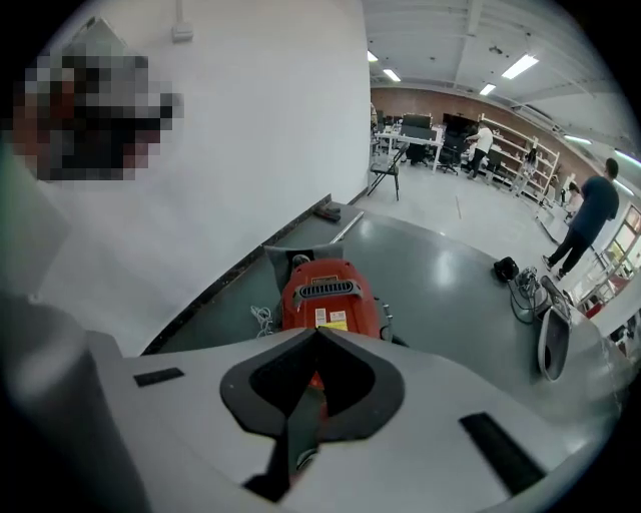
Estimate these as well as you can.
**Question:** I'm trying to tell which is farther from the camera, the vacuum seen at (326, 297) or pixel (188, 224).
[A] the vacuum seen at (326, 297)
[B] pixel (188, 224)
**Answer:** [B] pixel (188, 224)

